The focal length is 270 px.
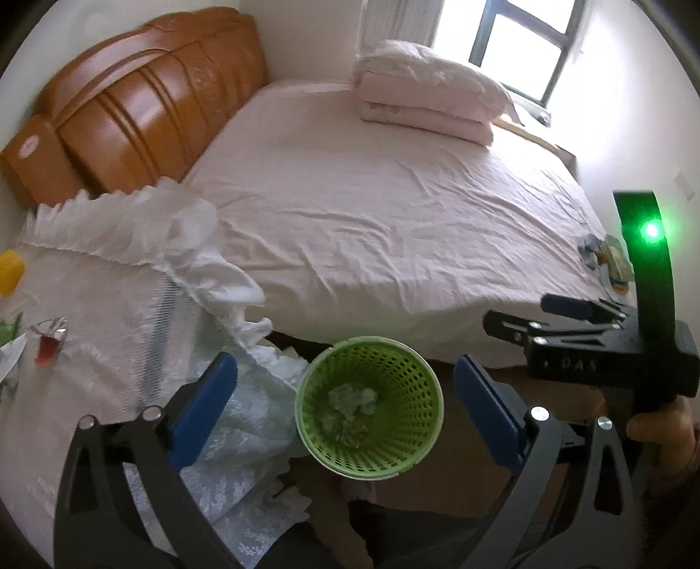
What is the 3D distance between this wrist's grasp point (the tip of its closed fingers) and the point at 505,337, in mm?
105

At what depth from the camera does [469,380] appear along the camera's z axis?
9.5cm

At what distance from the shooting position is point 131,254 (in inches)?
8.22

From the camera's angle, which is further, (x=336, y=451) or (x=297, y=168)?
(x=297, y=168)

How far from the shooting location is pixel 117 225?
21.7 centimetres

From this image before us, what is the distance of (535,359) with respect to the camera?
0.341 feet

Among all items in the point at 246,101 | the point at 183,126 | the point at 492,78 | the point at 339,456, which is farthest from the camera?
the point at 246,101

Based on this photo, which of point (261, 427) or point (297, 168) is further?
point (297, 168)

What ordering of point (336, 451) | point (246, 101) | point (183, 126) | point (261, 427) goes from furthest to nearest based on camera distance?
point (246, 101) > point (183, 126) > point (336, 451) > point (261, 427)

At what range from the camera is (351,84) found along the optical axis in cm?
123.7

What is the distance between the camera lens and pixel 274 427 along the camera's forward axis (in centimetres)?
44.4

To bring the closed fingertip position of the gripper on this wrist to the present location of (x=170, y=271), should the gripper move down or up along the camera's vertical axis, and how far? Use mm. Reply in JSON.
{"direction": "up", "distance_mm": 48}

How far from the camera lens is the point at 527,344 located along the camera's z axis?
0.394ft

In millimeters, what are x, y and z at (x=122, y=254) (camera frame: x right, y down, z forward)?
(-232, -33, 208)

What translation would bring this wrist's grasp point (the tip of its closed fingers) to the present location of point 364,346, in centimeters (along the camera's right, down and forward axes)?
(3.8, 8.4, 38.1)

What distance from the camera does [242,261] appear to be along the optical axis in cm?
58.9

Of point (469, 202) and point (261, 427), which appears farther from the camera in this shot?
point (469, 202)

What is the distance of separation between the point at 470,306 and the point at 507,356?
30.4 centimetres

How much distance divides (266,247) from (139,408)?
1.612ft

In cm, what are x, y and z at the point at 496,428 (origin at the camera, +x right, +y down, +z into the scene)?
(5.1, 4.8, 7.1)

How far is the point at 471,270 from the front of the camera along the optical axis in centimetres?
62.8

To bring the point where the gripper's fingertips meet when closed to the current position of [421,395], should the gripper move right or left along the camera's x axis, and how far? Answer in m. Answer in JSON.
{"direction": "right", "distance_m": 0.157}

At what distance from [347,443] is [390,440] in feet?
0.373

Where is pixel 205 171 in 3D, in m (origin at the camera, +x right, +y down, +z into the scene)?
(-0.461, -0.377, 0.749)

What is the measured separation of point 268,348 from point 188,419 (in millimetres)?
400

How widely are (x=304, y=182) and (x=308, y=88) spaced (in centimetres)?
86.9

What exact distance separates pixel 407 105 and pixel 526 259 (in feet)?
2.469
